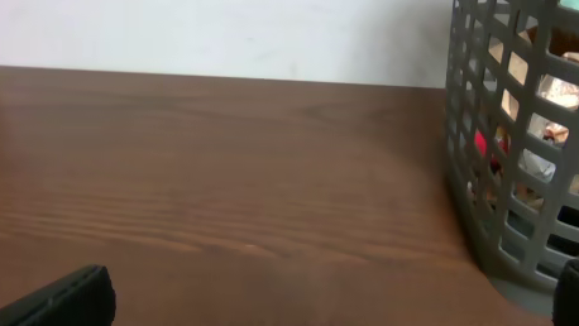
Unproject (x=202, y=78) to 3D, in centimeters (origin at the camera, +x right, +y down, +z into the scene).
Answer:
(-13.0, -12.7, 62.2)

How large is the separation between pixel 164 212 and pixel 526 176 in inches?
11.30

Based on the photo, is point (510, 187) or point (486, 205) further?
point (486, 205)

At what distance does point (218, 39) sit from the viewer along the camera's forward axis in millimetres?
601

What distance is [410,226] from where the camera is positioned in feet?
1.167

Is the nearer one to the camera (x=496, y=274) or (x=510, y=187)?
(x=510, y=187)

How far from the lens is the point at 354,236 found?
1.134 feet

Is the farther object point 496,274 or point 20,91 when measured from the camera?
point 20,91

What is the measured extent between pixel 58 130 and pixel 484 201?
0.462 meters

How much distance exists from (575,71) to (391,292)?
7.42 inches

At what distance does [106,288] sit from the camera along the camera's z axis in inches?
3.68

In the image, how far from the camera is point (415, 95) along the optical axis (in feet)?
1.907

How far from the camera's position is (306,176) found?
418mm

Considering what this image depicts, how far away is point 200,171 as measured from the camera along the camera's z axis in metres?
0.424

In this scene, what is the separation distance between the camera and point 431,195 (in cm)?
39.3

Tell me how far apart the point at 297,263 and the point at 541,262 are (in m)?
0.169

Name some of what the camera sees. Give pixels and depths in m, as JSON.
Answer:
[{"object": "basket", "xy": [484, 118], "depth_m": 0.285}]

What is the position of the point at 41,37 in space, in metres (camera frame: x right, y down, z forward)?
(-0.376, -0.191, 0.627)
